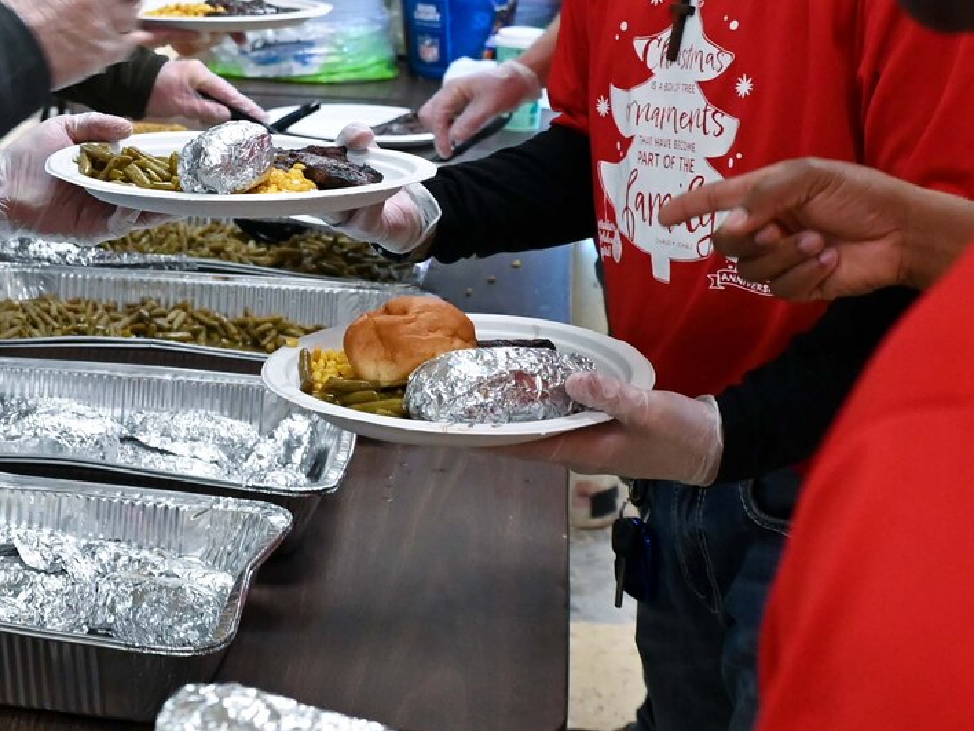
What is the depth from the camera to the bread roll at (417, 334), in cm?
181.1
